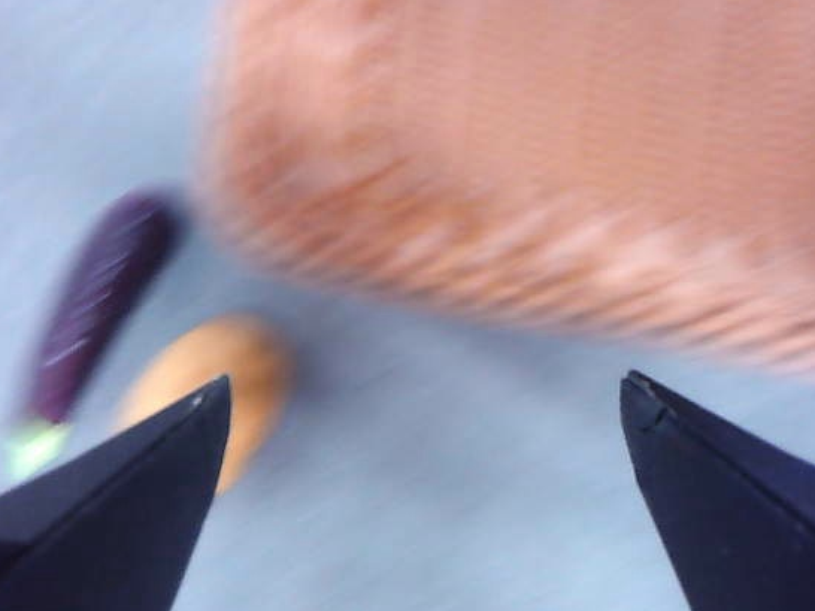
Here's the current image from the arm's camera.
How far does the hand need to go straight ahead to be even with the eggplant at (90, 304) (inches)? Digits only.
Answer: 8.6
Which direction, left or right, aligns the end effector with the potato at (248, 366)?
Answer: left
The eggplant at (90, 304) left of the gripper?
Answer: Yes.
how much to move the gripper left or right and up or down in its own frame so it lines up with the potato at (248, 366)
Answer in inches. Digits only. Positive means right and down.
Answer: [-3.3, 3.4]
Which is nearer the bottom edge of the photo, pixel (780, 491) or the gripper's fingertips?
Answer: Pixel (780, 491).
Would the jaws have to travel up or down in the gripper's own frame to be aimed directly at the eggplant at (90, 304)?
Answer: down
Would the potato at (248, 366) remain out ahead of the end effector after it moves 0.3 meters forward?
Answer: No.
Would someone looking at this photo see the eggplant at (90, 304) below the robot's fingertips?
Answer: No.
